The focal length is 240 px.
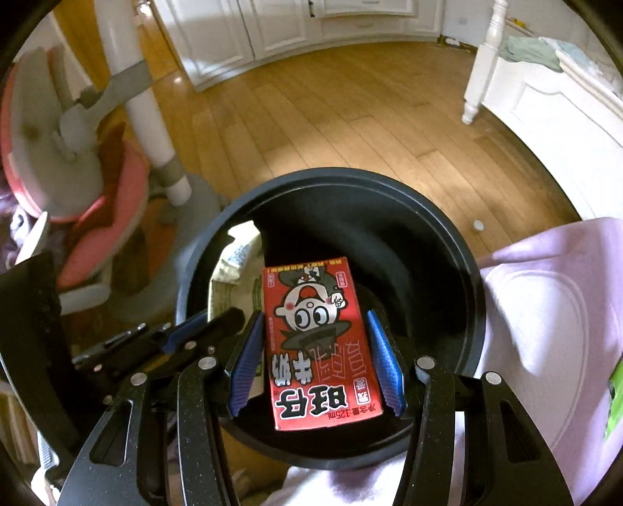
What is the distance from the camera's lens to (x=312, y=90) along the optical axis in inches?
39.83

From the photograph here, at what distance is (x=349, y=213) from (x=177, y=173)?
527 millimetres

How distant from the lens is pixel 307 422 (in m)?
0.09

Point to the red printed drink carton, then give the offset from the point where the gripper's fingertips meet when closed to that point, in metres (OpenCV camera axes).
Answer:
[315, 343], offset (0.000, 0.001, -0.025)

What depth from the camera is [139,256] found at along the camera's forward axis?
59.9 centimetres

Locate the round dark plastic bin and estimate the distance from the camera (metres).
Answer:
(460,248), 0.186 metres

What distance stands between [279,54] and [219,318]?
1769mm

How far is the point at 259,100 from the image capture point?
102.3 centimetres

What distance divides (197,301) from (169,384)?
14.6 centimetres

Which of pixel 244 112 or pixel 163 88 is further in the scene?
pixel 163 88

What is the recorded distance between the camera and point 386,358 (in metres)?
0.08

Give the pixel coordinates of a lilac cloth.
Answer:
(545, 311)

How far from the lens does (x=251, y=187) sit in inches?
31.17

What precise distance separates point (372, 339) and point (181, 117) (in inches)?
60.60

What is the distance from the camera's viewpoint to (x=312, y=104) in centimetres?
95.5

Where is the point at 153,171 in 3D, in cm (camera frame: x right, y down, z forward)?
(-41.5, -22.7, 49.7)

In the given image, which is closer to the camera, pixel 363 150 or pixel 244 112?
pixel 363 150

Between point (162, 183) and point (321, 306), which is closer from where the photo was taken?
point (321, 306)

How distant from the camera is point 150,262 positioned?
586mm

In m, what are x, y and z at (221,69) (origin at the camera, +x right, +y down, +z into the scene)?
(-0.587, -1.223, 1.113)
